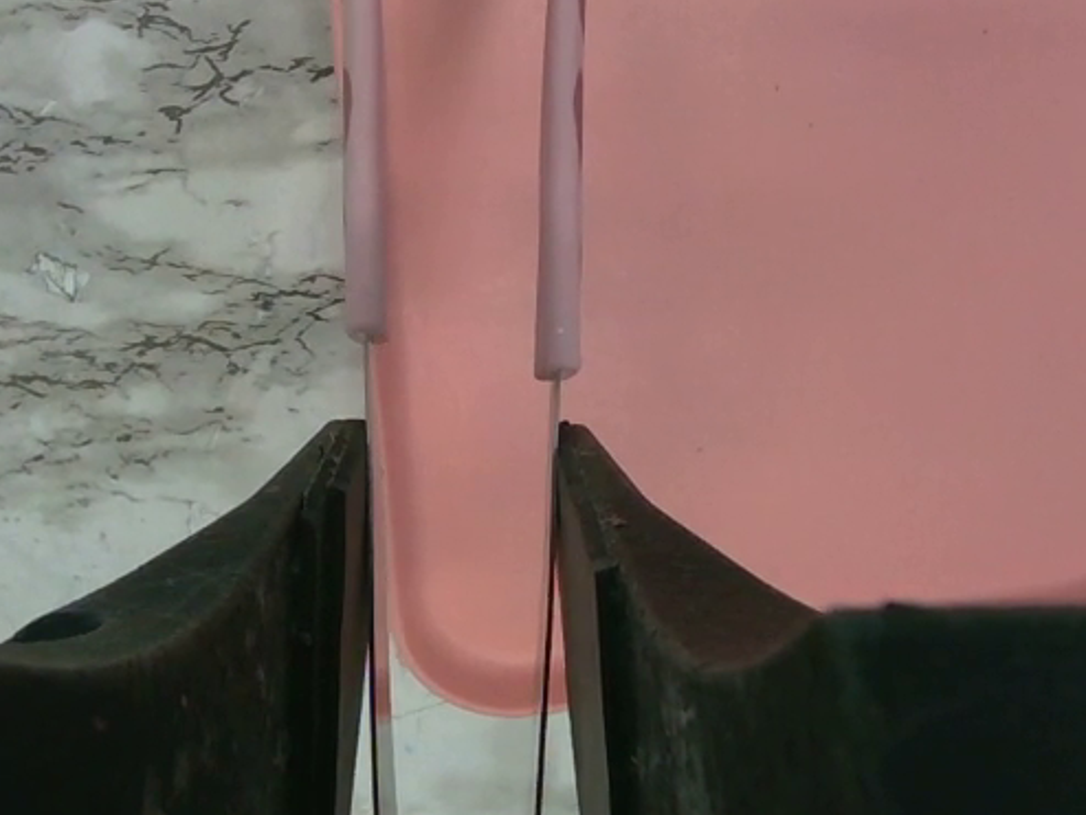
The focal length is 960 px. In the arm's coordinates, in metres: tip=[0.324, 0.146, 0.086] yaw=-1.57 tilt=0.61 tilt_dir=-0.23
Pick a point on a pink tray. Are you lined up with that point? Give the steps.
Pink tray: at (955, 31)
Where the gripper would land if lowered straight down: (429, 323)
Offset right in the picture ≈ 0.120 m
Offset up in the picture ≈ 0.062 m
Picture right, in the arm's axes = (cos(yaw), sin(yaw)) = (cos(-1.57), sin(-1.57)) = (0.001, -1.000)
Picture up, in the arm's axes = (-sin(yaw), cos(yaw)) = (1.000, 0.001)
Move = offset right × picture right + offset up × picture up = 0.120 × (0.001, -1.000) + 0.062 × (1.000, 0.001) = (0.062, -0.120) m
New position = tip + move = (0.324, 0.146) + (0.062, -0.120) = (0.386, 0.026) m
Distance to move = √(0.062² + (-0.120)²) = 0.135 m
Lined up (within 0.02 m)? 0.135 ≥ 0.02, so no
